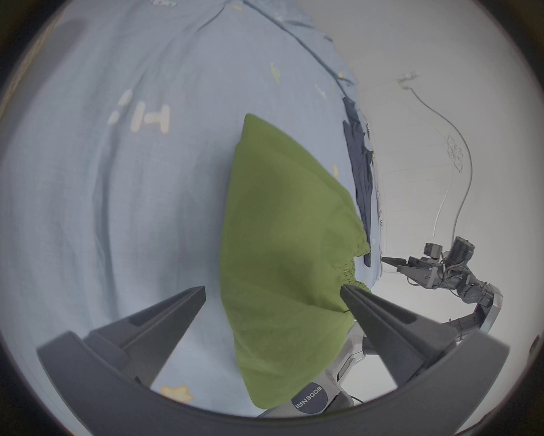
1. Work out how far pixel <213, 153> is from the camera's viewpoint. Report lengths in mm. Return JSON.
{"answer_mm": 117}
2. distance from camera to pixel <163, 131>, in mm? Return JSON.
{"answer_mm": 86}
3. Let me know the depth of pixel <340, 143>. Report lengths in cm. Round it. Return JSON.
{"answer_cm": 36}
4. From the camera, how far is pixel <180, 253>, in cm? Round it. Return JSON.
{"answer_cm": 10}
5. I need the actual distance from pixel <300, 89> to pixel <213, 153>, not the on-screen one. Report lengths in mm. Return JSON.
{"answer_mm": 265}
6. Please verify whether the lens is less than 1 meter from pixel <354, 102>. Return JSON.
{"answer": true}
